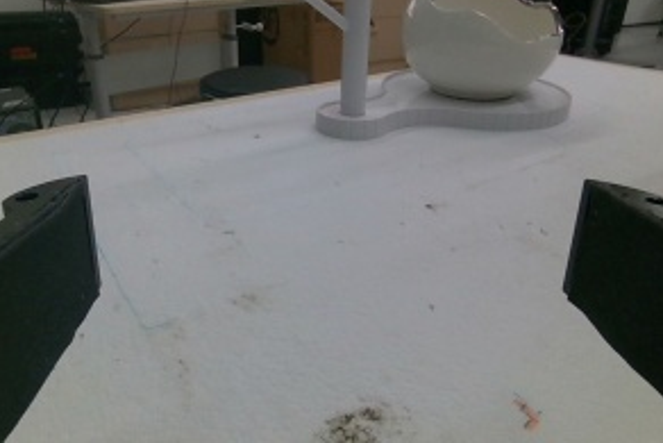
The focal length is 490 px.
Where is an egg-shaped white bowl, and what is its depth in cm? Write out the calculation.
Pixel: (484, 35)
Edge pixels: (407, 10), (542, 69)
Apparent size = √((542 - 407)² + (69 - 10)²) = 147 px
True size ≈ 12.2 cm
Distance from the camera = focal length · true size / apparent size = 490 · 12.2 / 147 = 40.7 cm
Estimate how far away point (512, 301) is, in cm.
20.8
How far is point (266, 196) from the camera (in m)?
0.298
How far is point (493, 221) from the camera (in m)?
0.268
